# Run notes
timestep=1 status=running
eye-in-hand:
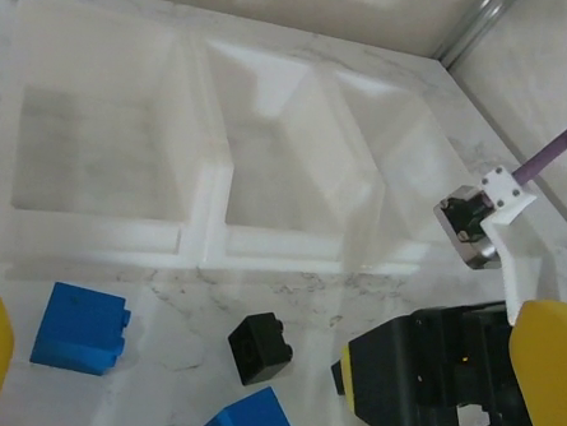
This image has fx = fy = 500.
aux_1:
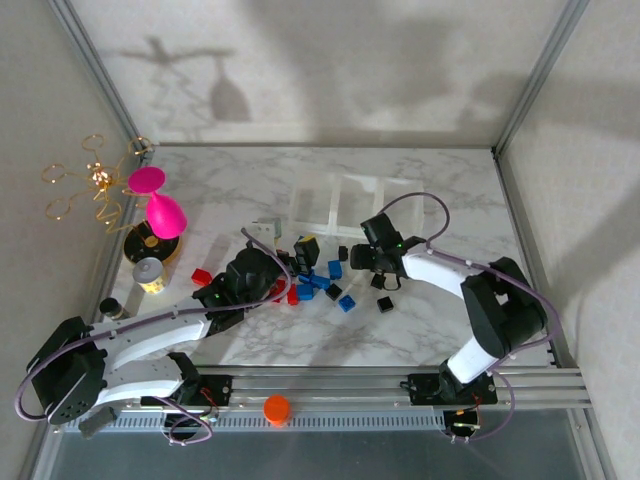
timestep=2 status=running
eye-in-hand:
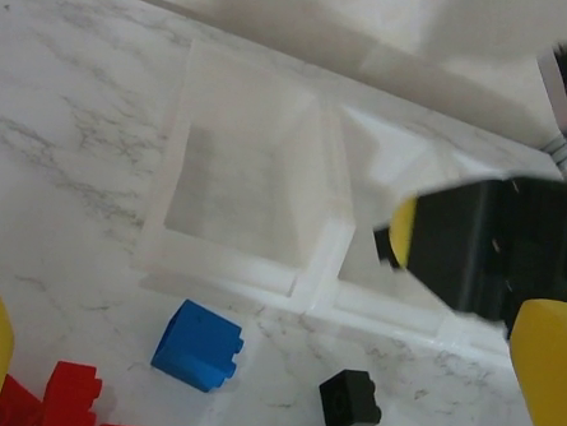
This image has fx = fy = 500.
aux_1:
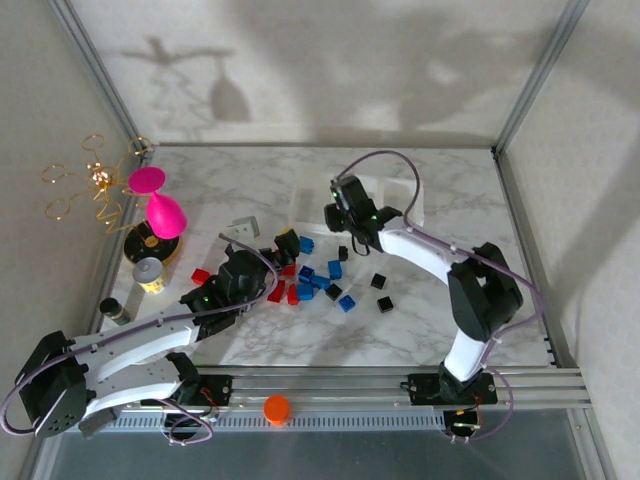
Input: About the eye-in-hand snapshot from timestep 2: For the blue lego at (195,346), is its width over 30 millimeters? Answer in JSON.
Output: {"value": true}
